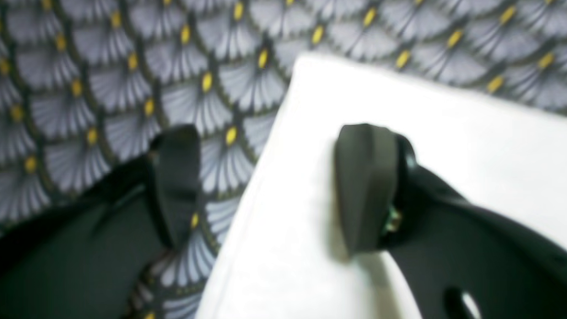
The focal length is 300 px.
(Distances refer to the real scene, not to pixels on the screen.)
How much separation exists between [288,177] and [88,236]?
76mm

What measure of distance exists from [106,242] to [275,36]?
0.112m

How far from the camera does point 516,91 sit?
13.2 centimetres

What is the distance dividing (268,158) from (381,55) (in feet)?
0.230

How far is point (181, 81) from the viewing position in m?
0.135

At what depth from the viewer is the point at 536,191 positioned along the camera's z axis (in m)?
0.121

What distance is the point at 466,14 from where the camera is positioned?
143mm

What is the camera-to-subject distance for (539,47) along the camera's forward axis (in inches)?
5.43

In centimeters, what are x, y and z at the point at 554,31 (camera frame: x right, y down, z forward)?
(12.3, -5.8, 14.0)

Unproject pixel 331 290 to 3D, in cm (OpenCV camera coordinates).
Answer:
(1.8, 4.9, 11.3)

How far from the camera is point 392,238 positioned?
90 millimetres

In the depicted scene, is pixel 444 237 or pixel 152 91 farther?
pixel 152 91

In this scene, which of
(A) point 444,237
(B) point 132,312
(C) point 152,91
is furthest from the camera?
(C) point 152,91

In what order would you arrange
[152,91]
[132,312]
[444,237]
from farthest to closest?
1. [152,91]
2. [132,312]
3. [444,237]

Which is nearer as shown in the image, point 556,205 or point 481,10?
point 556,205

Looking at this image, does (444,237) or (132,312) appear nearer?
(444,237)

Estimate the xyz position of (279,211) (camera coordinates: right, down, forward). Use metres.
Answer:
(-0.002, 0.021, 0.121)

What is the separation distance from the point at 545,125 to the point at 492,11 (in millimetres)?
58

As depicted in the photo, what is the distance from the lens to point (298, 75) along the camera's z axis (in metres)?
0.136

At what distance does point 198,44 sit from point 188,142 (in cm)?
6.3

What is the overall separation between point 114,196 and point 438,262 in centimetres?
8.0

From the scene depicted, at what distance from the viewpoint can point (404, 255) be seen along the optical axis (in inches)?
3.38

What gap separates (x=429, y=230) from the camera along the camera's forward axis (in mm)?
75
